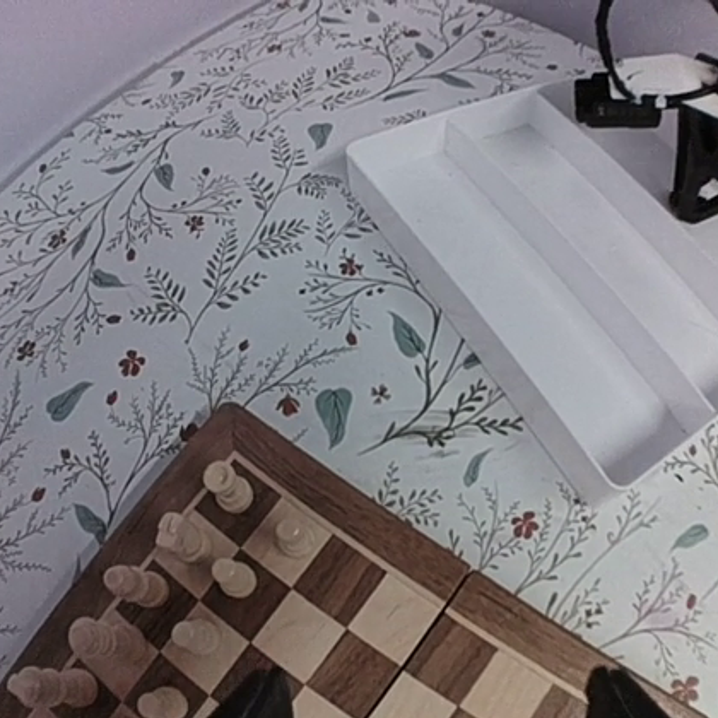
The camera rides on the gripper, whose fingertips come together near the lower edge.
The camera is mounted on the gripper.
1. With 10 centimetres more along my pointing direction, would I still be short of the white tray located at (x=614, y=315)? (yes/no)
yes
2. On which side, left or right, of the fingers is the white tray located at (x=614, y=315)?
right
